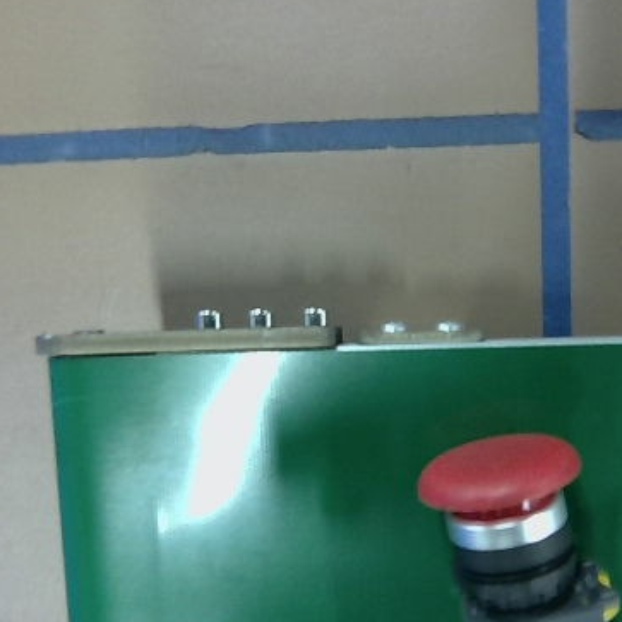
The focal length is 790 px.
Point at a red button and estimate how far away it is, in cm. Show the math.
Location: (499, 477)
Edges: (422, 475), (576, 475)
Apparent span = 576 − 422 = 154 px
Actual span ≈ 4.1 cm
Distance = focal length × actual span / apparent span = 790 × 4.1 / 154 = 21.0 cm
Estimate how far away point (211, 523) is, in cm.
21.7
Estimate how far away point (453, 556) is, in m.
0.216
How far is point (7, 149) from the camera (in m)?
0.275
